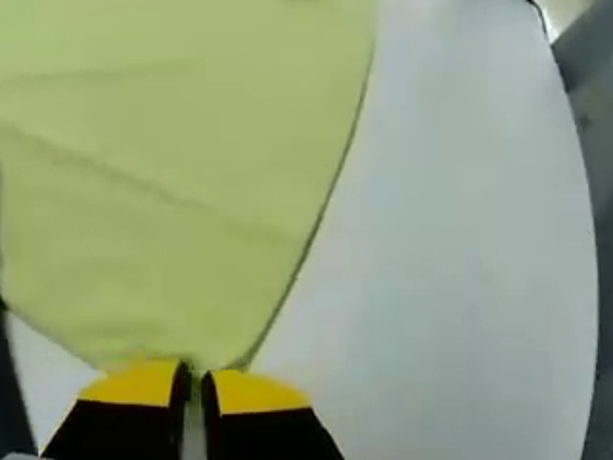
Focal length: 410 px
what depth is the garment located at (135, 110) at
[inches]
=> 7.0 in
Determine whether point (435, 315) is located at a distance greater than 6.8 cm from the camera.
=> yes
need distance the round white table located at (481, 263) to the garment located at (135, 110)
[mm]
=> 174 mm
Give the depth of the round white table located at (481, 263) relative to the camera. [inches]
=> 6.4 in
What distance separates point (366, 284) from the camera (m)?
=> 0.151 m
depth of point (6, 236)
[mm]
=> 135 mm
